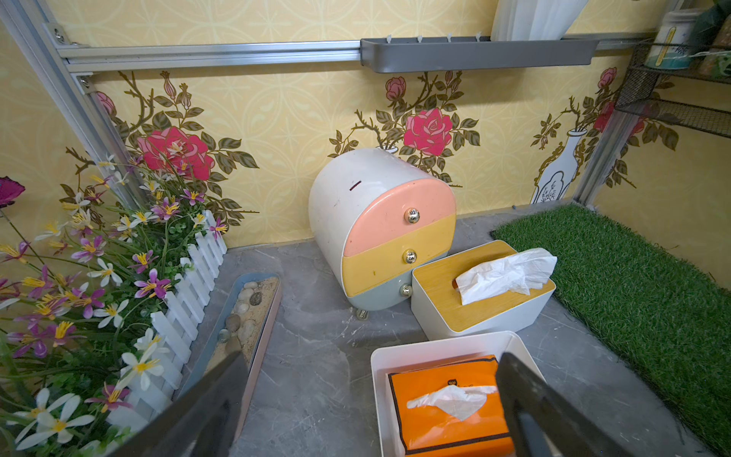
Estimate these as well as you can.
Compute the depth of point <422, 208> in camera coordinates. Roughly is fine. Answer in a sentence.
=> Point <422, 208> is at a depth of 0.39 m.
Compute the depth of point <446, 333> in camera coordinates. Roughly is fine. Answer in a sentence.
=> Point <446, 333> is at a depth of 0.38 m.
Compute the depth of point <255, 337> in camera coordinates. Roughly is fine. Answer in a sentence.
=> Point <255, 337> is at a depth of 0.42 m.
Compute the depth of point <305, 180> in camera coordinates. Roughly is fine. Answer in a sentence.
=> Point <305, 180> is at a depth of 0.61 m.
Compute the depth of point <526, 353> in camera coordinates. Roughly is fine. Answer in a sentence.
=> Point <526, 353> is at a depth of 0.34 m.
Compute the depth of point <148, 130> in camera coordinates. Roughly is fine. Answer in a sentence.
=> Point <148, 130> is at a depth of 0.49 m.
